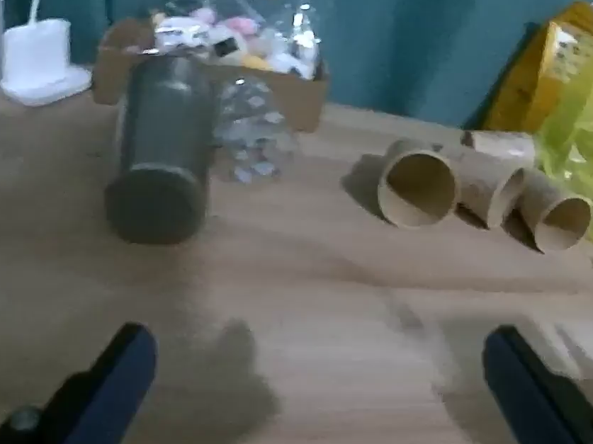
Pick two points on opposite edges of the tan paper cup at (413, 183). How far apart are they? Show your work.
Physical size ~ 7.3 cm
Endpoints: (378, 183), (458, 183)
Size in pixels = 458 - 378 = 80 px
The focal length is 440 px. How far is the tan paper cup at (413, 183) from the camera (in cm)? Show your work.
Depth = focal length * physical size / size in pixels = 440 * 7.3 / 80 = 40.1 cm
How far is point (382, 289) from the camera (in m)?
0.308
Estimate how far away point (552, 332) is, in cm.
30.9
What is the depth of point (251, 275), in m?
0.289
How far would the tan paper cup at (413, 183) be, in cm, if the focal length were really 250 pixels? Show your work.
Depth = focal length * physical size / size in pixels = 250 * 7.3 / 80 = 22.8 cm
